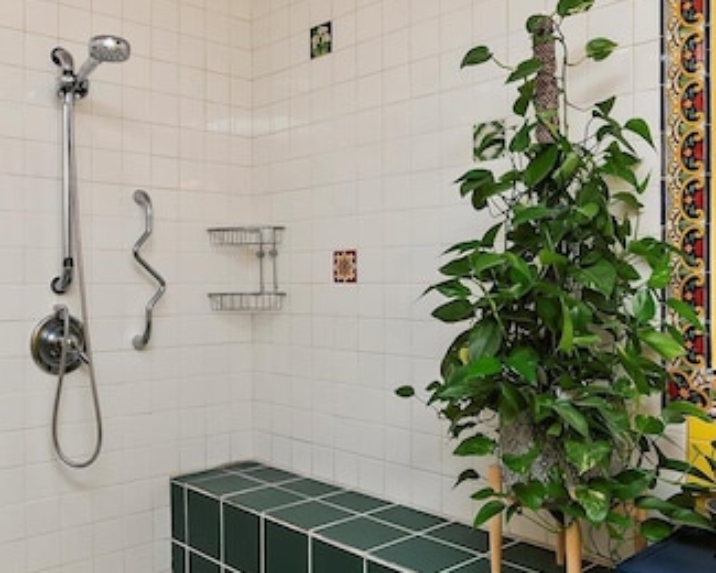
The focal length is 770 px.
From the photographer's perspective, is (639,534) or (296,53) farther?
(296,53)

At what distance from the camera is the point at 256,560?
7.45ft

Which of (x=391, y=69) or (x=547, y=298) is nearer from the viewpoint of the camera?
(x=547, y=298)

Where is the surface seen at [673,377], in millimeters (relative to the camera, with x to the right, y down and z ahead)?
(718, 210, 1866)

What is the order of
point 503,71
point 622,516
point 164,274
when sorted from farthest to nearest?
point 164,274
point 503,71
point 622,516

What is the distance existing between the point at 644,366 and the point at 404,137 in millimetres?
1062

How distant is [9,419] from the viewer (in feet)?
7.29

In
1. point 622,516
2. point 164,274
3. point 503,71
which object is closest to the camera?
point 622,516

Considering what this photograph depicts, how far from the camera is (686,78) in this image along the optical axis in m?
1.82

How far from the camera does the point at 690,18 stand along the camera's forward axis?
1.82m

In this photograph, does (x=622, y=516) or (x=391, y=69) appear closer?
(x=622, y=516)

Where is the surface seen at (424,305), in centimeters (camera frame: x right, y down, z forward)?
(19, 5, 234)

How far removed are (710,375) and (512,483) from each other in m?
0.51

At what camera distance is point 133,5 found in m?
2.53

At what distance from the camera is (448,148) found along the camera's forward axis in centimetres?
227

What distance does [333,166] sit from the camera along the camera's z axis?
259 cm

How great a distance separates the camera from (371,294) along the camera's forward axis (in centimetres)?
247

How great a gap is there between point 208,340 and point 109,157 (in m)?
0.73

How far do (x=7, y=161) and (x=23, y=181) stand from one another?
0.24 feet

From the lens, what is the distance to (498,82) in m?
2.15

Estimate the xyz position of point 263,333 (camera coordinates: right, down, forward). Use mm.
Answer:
(-360, 175, 2842)

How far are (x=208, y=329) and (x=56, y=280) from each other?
61 cm

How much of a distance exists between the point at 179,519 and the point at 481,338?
1.40m
